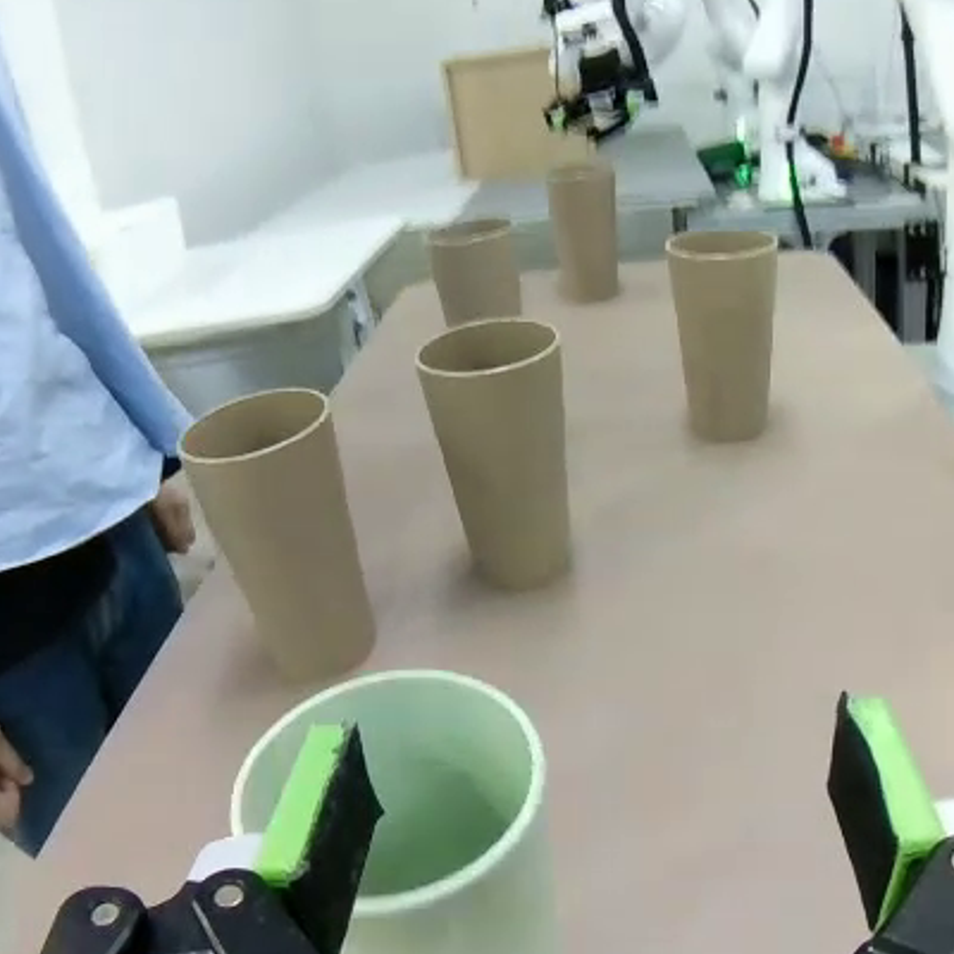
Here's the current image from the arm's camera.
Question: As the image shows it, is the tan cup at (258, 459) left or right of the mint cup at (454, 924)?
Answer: left

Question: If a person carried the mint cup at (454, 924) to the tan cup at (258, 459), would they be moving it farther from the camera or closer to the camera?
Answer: farther

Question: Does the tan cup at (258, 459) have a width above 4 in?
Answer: no

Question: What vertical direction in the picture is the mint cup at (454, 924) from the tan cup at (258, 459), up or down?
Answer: down

